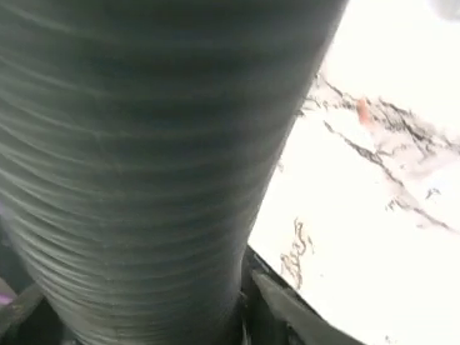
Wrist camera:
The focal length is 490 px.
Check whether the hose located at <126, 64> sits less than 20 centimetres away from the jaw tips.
Yes
